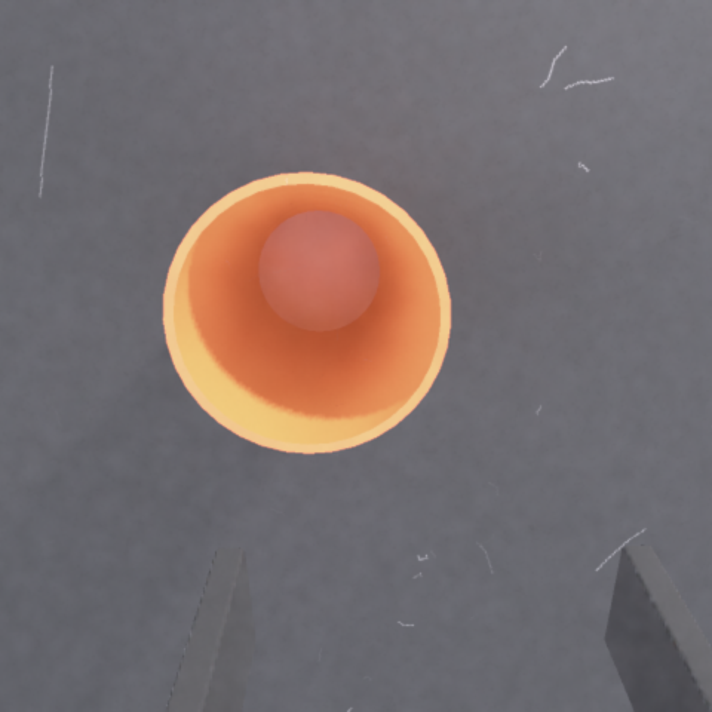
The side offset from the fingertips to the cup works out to 39 mm to the left.
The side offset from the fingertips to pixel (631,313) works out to 113 mm to the right.
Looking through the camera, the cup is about 288 mm away.
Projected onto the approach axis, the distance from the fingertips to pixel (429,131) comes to 201 mm.
